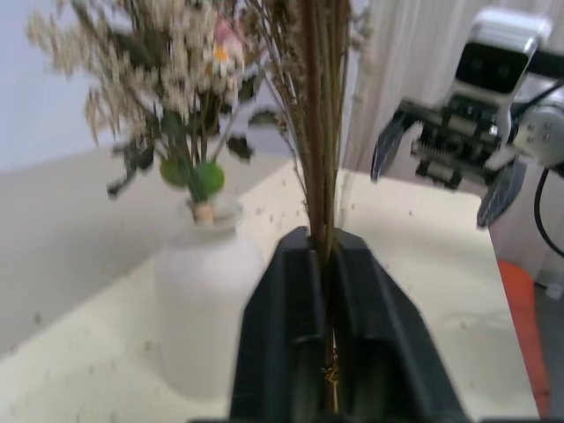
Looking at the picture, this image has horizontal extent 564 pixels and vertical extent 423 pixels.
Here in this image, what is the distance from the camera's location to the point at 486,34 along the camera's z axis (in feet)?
0.721

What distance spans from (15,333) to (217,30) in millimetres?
298

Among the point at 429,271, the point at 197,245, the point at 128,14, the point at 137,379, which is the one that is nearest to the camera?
the point at 128,14

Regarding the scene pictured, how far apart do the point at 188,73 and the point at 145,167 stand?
6.7 cm

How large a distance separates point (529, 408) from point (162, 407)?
0.906ft

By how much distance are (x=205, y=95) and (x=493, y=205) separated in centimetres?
18.3

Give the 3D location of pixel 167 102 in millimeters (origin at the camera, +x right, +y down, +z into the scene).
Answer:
(-63, -62, 192)

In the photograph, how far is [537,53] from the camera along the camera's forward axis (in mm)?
235

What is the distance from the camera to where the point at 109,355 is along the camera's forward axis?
0.916 ft

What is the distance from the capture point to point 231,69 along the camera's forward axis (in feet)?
0.640

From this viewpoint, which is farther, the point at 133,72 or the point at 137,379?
the point at 137,379

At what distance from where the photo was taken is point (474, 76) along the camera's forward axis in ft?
0.780

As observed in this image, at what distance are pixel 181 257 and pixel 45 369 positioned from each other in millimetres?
158

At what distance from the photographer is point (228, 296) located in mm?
221

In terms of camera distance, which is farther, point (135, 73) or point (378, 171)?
point (378, 171)

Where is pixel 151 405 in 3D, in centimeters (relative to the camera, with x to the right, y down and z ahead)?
(-9.3, 13.6, 24.4)

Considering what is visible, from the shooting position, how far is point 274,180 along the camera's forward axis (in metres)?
0.679

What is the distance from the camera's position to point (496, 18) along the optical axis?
0.723 feet

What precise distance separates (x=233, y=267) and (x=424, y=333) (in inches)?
6.61

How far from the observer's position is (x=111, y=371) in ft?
0.873

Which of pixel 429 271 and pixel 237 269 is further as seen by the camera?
pixel 429 271

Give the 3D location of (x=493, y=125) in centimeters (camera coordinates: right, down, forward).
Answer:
(14.9, -6.2, 24.2)

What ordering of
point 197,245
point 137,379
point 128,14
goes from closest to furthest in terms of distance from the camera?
point 128,14 → point 197,245 → point 137,379
